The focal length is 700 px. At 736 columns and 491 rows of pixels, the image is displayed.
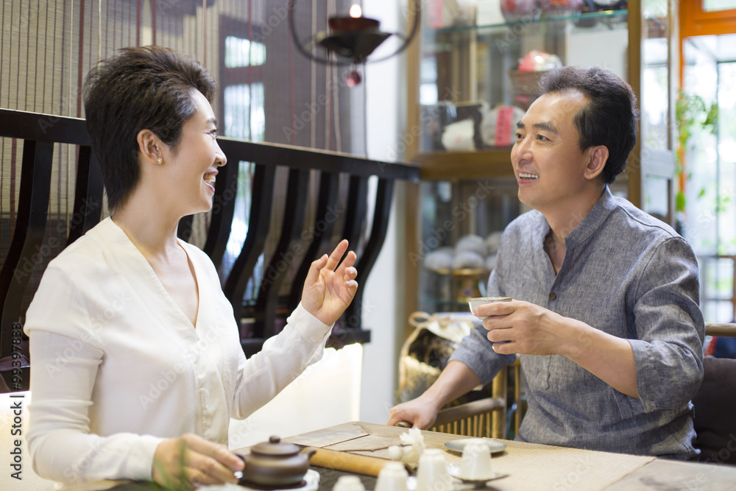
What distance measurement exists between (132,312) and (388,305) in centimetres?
216

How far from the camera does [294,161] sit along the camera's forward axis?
8.29 feet

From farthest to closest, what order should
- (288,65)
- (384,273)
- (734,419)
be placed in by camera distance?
(384,273)
(288,65)
(734,419)

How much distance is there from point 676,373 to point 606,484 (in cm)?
45

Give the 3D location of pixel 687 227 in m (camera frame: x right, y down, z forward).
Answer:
(2.06, -0.11, 4.50)

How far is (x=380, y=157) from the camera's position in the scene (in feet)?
11.1

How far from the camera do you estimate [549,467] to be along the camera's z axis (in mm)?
1342

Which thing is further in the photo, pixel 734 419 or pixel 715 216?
pixel 715 216

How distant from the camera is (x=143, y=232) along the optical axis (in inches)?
60.9

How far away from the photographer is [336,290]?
1.70m

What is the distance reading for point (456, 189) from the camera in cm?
357

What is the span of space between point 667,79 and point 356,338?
184cm

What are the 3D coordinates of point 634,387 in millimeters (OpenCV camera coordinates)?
(600, 320, 1571)

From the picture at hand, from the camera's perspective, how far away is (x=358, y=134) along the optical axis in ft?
10.5

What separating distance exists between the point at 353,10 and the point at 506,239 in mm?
806

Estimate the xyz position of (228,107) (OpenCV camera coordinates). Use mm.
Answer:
(-500, -496, 2498)

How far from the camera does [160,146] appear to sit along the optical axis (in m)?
1.53

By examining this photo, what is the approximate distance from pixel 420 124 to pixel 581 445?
2081mm

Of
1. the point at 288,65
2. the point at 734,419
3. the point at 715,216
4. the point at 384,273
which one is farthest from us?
the point at 715,216

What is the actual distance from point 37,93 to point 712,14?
409 cm

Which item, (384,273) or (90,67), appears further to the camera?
(384,273)

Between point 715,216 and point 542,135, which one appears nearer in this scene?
point 542,135

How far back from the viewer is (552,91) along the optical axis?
6.40ft
